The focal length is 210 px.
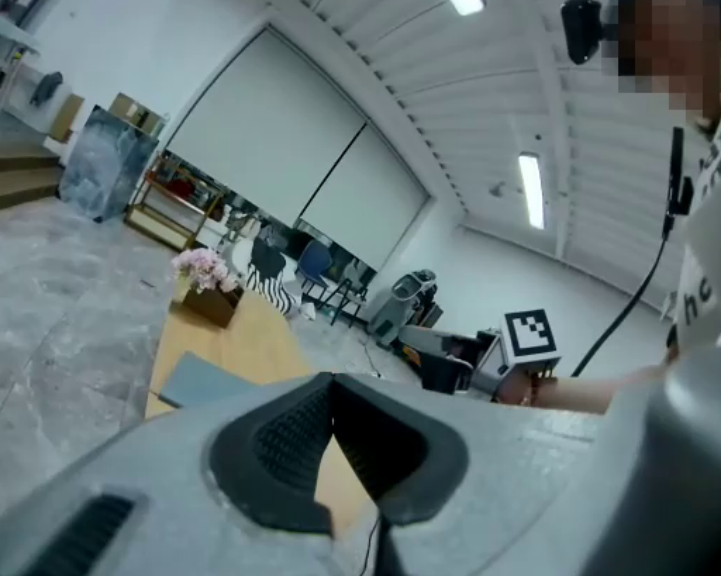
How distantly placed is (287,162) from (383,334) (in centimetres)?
283.7

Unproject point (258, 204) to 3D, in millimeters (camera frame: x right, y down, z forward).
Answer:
(-1199, -983, 2198)

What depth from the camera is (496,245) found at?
3.580 m

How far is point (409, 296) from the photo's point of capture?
3.305 metres

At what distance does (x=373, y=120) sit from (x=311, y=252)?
2.014 m

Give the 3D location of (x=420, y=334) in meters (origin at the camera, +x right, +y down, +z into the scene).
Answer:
(0.077, 0.060, 0.270)

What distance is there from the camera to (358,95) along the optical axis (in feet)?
6.646

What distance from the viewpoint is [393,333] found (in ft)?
10.915

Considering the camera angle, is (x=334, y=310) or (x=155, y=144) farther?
(x=334, y=310)

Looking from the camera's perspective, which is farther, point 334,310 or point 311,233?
point 334,310

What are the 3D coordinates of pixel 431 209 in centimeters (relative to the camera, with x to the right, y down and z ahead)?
(126.1, -134.7, 349.1)

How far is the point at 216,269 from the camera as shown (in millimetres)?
496

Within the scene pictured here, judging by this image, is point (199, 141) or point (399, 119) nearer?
point (199, 141)

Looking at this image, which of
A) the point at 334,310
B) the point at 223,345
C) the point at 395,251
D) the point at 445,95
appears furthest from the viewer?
the point at 395,251

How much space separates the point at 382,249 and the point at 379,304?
3.155 ft

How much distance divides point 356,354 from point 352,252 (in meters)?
1.564

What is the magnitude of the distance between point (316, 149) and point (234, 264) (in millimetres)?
1728

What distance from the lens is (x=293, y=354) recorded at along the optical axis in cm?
75.3

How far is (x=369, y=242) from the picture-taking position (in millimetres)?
3371

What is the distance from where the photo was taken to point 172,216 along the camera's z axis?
1.553m

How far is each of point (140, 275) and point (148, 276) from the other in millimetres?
61

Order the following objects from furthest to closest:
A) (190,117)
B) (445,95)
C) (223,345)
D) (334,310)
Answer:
(334,310), (445,95), (190,117), (223,345)

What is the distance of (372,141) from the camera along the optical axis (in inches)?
102.02
